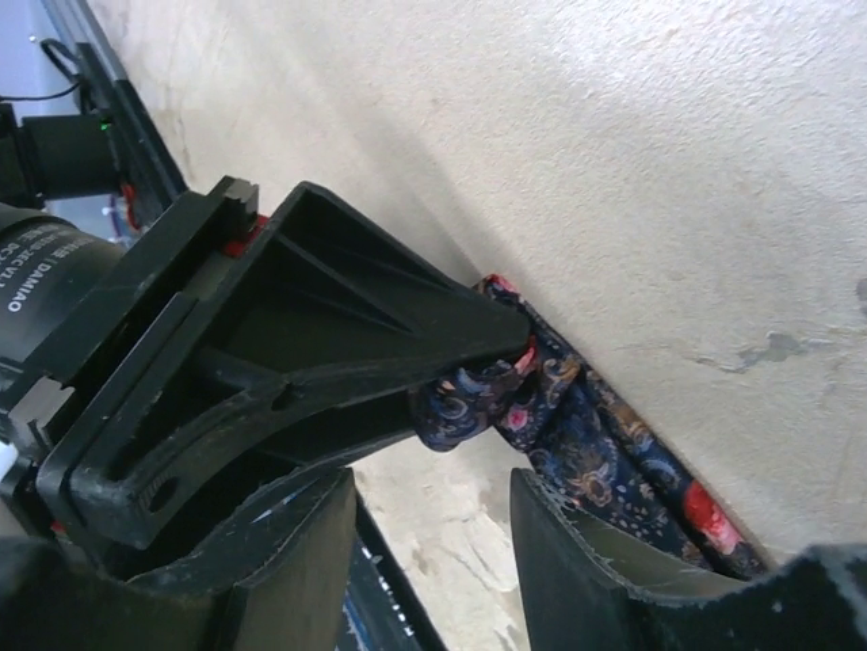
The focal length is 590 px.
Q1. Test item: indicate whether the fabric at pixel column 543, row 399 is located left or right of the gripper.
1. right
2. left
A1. 1. right

